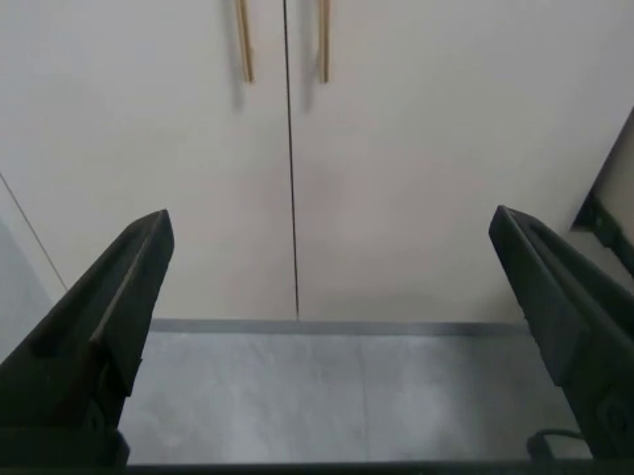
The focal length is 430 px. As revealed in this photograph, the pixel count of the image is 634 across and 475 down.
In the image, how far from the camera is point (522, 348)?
860 mm

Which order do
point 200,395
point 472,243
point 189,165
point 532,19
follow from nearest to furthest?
point 532,19
point 189,165
point 472,243
point 200,395

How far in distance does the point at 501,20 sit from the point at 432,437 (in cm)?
63.5

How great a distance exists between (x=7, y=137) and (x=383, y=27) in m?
0.476

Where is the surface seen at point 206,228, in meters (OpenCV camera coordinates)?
(-0.161, -0.013, 0.629)

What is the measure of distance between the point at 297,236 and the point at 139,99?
278mm

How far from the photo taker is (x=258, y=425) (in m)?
0.741

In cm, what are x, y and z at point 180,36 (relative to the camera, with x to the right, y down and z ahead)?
(-14.6, -21.5, 45.7)

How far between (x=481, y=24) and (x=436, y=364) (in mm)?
603

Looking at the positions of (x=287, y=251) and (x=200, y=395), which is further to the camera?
(x=200, y=395)

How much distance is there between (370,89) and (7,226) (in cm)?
55.5

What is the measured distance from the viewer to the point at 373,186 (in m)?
0.582

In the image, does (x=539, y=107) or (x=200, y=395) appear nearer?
(x=539, y=107)

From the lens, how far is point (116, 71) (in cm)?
48.3

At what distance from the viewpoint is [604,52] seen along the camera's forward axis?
0.469m

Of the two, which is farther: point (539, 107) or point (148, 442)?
point (148, 442)

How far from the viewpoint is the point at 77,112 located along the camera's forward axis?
51.5cm

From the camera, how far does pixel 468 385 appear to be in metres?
0.803

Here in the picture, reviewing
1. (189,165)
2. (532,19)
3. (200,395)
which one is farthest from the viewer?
(200,395)

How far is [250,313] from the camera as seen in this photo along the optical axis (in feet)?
2.476

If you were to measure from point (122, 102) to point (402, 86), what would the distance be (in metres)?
0.328

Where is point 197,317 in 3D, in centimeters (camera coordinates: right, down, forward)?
(-21.2, 14.2, 76.1)

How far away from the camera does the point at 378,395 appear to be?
78.7cm
